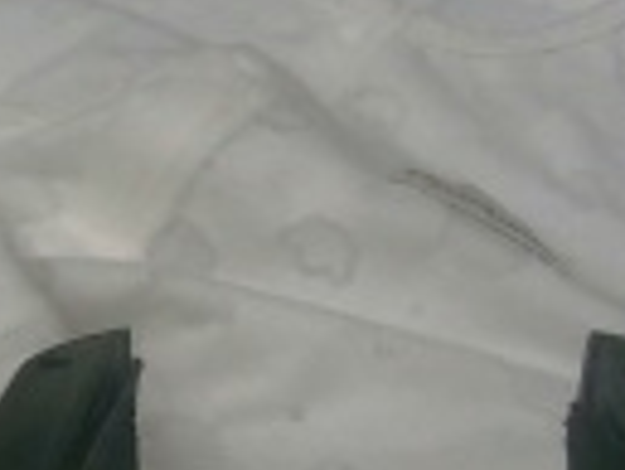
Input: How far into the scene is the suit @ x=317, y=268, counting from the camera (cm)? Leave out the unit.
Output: 21.4
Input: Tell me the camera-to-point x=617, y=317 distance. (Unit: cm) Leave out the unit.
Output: 20.3
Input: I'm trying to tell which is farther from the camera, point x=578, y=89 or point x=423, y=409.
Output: point x=578, y=89
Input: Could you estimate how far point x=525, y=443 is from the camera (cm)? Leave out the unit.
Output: 19.1
